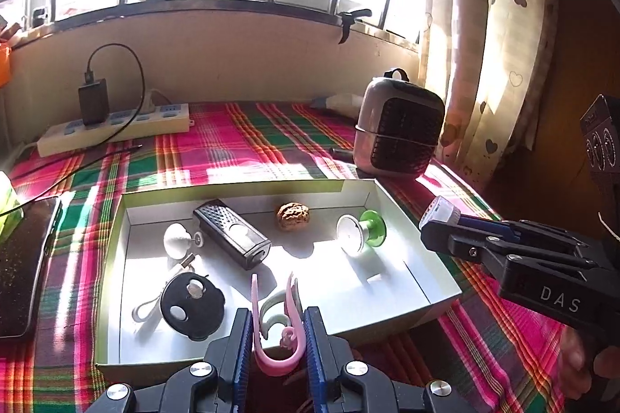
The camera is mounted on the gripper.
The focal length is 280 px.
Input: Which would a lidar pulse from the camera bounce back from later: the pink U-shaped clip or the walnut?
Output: The walnut
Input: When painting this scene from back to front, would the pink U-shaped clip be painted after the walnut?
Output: Yes
